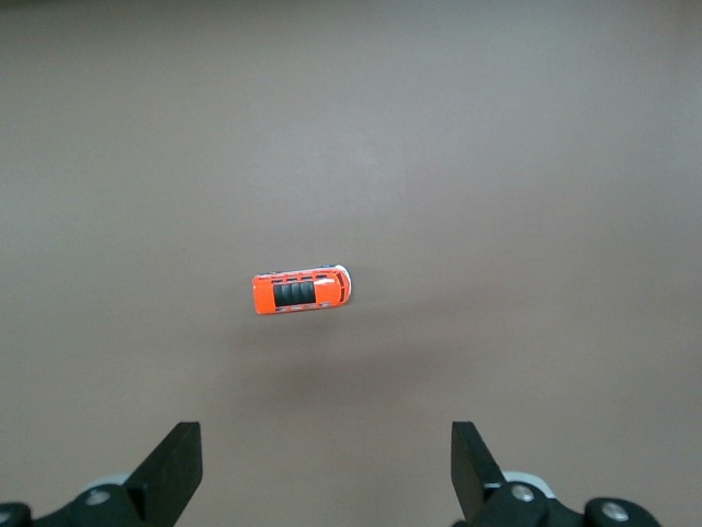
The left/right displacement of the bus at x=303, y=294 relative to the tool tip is 5.3cm left.
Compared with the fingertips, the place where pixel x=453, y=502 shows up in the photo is lower.
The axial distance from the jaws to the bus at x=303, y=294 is 35.7cm.
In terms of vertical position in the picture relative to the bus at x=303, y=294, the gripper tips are further down.
